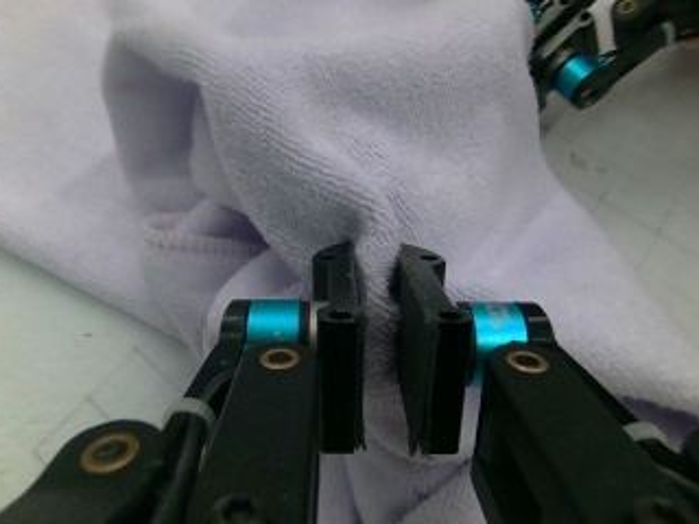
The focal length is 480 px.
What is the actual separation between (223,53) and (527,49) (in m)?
0.109

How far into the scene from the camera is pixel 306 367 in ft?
0.224

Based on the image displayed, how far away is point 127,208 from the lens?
0.565ft

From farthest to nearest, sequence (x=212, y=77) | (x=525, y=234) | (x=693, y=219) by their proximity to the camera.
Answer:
(x=693, y=219), (x=525, y=234), (x=212, y=77)

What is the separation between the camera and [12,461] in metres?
0.131

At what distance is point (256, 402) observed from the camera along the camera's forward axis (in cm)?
6.1

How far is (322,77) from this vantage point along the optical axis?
0.109m

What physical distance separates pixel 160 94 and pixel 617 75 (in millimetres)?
153

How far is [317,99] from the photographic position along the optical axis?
0.358 feet

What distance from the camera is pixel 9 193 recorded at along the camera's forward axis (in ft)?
0.562

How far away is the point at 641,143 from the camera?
0.211 m

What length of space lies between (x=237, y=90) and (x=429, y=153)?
0.052 meters

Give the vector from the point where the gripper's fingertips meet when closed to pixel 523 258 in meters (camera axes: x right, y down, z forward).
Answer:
(0.044, -0.008, 0.020)

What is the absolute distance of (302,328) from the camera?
0.082m

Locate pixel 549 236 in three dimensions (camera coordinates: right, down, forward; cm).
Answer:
(5.9, -0.7, 14.3)

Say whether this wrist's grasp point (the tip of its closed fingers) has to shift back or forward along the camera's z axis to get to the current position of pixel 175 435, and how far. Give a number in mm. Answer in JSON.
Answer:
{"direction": "back", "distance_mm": 56}

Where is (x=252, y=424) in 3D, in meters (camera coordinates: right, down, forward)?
(-0.012, 0.020, 0.058)

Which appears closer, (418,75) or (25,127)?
(418,75)

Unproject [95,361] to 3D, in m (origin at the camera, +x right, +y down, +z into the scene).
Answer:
(-0.081, 0.032, 0.147)

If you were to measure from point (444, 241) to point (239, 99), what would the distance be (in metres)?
0.059

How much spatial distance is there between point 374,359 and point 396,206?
1.39 inches

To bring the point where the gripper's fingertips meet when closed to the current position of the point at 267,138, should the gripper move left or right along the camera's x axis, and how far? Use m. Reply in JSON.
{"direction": "left", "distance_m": 0.022}

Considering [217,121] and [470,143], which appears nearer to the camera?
[217,121]

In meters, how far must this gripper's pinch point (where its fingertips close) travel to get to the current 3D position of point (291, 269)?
0.023

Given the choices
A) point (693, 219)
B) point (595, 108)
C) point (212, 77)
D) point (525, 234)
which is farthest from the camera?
point (595, 108)

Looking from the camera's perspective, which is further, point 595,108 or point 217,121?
point 595,108

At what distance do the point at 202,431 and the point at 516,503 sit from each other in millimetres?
45
